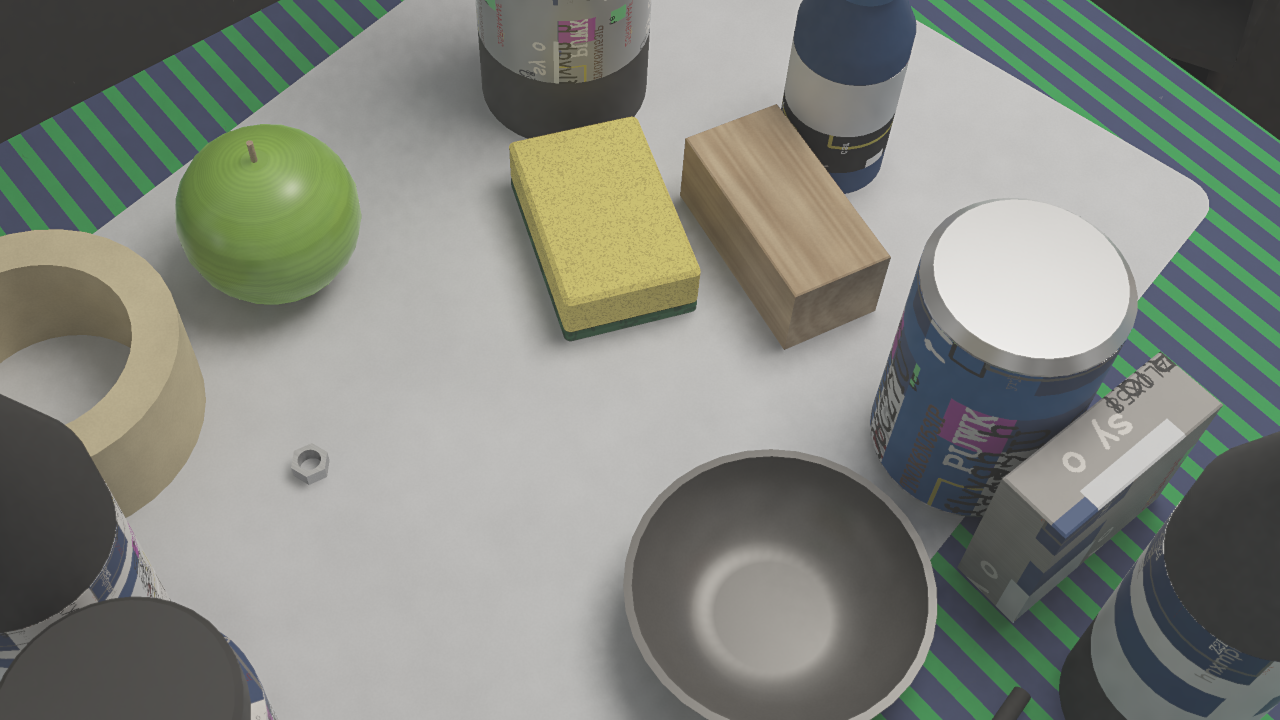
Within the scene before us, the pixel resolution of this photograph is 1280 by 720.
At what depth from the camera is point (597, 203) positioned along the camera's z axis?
0.620 metres

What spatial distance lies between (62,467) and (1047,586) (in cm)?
34.2

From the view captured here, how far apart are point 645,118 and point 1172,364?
26.4 centimetres

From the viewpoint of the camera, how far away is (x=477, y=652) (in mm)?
543

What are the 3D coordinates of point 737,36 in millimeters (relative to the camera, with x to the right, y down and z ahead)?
(46, -154, 714)

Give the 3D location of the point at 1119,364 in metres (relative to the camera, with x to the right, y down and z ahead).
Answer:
(0.198, 0.002, 0.621)

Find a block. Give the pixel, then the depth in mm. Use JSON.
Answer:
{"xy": [782, 226], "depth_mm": 604}

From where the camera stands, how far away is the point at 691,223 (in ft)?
2.140

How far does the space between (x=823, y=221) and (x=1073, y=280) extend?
0.127 metres

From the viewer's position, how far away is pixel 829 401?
1.988 feet

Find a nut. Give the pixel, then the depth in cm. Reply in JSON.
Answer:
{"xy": [309, 454], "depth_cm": 58.0}

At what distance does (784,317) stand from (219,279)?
0.223m

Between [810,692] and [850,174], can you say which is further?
[850,174]

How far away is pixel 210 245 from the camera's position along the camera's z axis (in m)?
0.575

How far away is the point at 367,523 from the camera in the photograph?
0.569 metres

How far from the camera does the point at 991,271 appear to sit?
0.507m

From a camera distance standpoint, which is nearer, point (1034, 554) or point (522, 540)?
point (1034, 554)

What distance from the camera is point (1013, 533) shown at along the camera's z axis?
0.521m

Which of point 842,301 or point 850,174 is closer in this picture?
point 842,301
